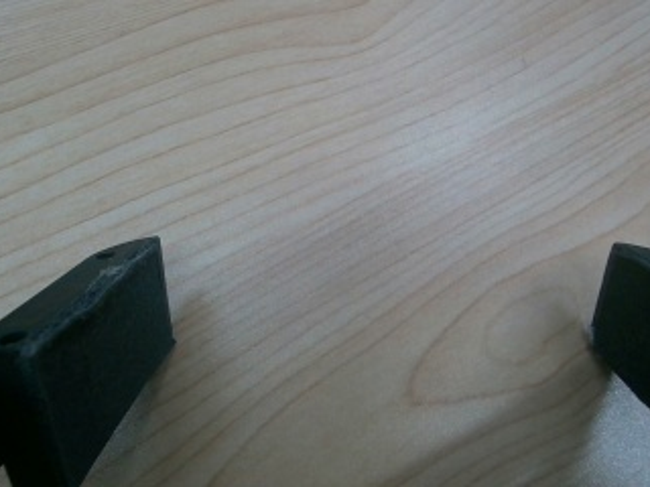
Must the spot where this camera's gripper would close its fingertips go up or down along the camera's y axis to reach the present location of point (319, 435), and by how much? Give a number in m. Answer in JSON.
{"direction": "down", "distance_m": 0.033}

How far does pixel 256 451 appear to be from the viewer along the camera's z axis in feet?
0.292

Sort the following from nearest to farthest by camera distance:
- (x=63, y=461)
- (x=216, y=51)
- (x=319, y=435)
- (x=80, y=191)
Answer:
(x=63, y=461), (x=319, y=435), (x=80, y=191), (x=216, y=51)

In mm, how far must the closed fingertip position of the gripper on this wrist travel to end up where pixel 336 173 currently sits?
27

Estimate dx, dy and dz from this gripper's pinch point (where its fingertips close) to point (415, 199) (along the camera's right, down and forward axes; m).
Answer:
(0.009, -0.018, 0.000)

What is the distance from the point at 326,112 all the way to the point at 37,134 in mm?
80

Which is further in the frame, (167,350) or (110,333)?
(167,350)

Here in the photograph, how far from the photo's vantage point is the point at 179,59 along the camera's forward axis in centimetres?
13.4

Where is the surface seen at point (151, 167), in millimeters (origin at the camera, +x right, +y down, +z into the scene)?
(-46, -20, 118)

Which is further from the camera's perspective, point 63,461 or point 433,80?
point 433,80

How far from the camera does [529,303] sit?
10.1 cm

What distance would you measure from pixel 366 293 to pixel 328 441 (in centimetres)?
3.3

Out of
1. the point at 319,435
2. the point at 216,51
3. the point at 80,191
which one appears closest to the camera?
the point at 319,435

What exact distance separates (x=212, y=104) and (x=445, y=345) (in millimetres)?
91

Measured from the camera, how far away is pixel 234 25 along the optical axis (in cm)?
14.0

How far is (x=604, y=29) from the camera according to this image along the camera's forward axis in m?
0.138

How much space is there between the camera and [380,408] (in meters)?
0.092

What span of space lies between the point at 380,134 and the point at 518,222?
4.3cm

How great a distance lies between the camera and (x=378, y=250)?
10.6 cm

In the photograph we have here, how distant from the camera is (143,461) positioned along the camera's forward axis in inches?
3.48

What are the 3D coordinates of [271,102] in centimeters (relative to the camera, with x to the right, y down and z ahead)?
(-1.5, -4.1, 12.6)

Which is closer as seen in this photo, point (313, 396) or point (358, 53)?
point (313, 396)

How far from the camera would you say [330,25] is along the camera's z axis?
14.0cm

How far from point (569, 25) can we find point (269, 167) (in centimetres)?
10.9

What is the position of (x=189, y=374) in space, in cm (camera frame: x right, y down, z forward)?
(-2.9, 2.8, 9.5)

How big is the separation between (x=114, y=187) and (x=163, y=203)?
0.56 inches

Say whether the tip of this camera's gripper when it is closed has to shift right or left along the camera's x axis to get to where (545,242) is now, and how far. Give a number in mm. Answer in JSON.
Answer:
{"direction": "right", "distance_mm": 41}
